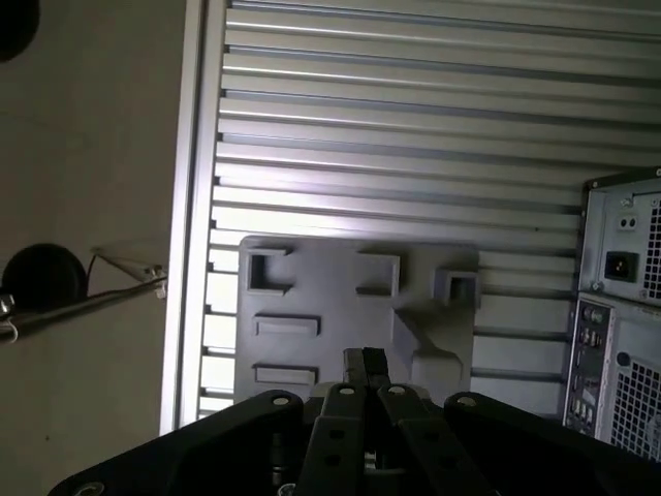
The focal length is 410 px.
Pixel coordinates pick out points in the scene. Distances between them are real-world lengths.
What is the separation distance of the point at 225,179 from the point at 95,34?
1.065m

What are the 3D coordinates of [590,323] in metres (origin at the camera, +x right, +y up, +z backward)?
(0.221, -0.061, -0.345)

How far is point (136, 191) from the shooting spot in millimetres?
1139

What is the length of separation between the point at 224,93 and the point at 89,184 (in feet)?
3.179

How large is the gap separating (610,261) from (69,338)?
130.8 centimetres

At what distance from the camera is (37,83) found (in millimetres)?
1127

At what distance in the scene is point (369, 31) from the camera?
1.183 feet

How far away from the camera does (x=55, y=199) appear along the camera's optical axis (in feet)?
3.770

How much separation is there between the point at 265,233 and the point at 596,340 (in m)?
0.297

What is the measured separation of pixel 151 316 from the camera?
1150mm

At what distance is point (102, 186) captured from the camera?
1.141 metres

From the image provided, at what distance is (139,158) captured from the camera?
3.713ft

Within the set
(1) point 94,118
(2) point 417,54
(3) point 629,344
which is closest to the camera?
(3) point 629,344

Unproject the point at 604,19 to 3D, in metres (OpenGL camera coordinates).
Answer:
(0.241, 0.205, -0.356)

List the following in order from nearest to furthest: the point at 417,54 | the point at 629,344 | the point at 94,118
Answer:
the point at 629,344, the point at 417,54, the point at 94,118

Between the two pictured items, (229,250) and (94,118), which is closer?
(229,250)

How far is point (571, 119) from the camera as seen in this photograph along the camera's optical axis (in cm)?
36.3

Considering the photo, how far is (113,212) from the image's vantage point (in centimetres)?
114.6

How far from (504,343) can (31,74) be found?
1.376 metres

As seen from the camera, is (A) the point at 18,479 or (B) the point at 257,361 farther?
(A) the point at 18,479

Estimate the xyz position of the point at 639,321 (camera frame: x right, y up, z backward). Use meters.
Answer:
(0.224, -0.050, -0.293)

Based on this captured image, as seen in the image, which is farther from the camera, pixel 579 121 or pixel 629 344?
pixel 579 121

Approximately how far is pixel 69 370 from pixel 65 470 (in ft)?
1.007
